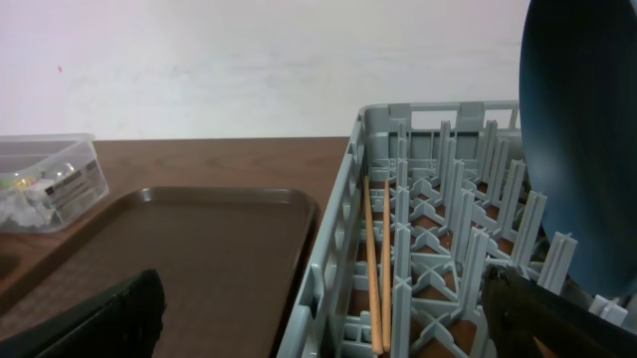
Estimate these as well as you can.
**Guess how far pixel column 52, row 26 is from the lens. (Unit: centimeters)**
64.6 centimeters

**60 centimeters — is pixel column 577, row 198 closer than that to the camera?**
yes

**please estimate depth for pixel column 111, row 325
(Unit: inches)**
2.8 inches

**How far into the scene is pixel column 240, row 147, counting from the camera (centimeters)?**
63.4 centimeters

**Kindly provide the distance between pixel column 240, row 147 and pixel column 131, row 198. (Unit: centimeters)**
21.8 centimeters

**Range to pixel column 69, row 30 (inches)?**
25.3 inches

